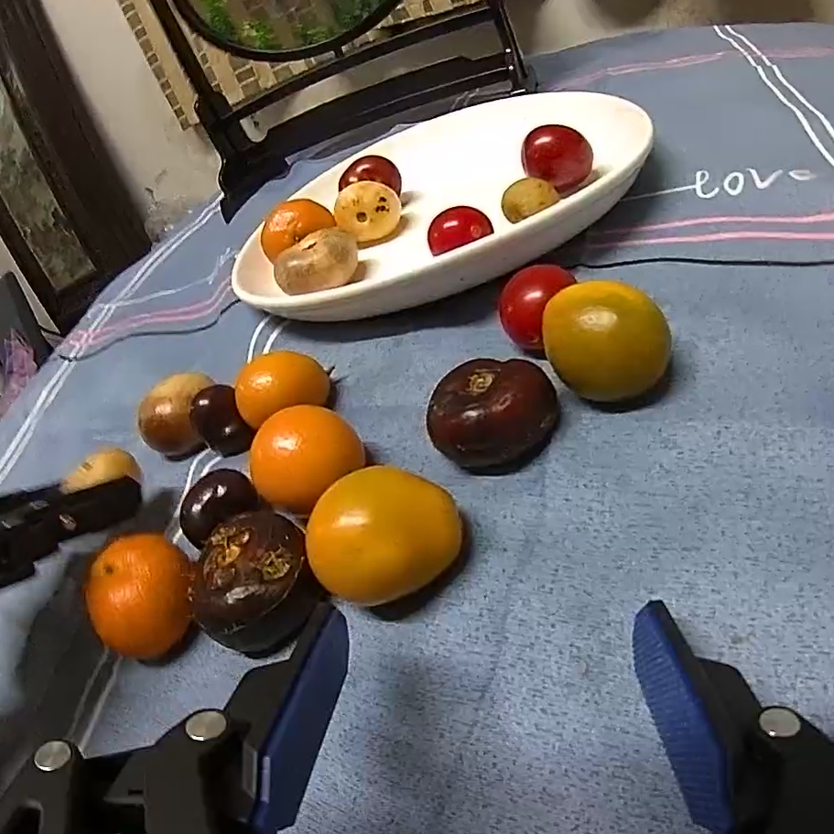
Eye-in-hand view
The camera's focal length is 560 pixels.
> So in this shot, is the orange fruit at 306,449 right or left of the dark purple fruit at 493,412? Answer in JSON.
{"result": "left"}
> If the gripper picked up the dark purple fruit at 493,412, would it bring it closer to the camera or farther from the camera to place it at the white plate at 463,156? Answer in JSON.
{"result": "farther"}
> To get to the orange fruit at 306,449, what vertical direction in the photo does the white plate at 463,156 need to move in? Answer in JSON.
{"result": "down"}
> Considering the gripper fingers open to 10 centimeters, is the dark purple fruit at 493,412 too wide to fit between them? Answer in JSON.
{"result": false}
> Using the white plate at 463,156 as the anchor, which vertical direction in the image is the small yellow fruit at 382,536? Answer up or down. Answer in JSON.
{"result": "down"}
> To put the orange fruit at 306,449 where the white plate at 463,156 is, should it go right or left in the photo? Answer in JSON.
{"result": "right"}
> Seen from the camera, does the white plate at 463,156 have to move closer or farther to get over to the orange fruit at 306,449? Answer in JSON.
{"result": "closer"}
